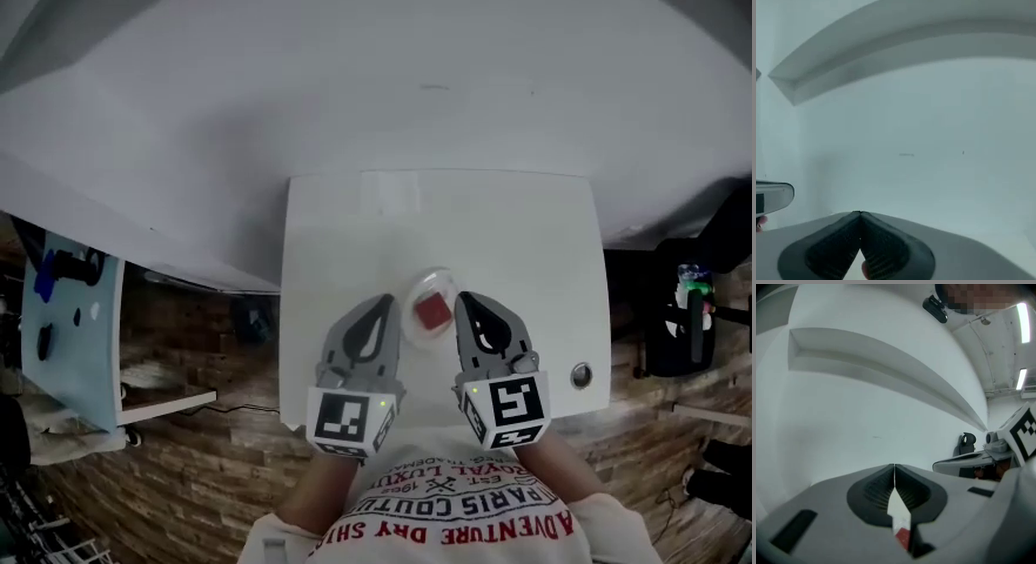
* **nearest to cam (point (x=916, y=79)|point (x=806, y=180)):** point (x=916, y=79)
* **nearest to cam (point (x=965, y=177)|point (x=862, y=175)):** point (x=965, y=177)
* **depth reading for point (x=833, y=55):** 46.1 cm
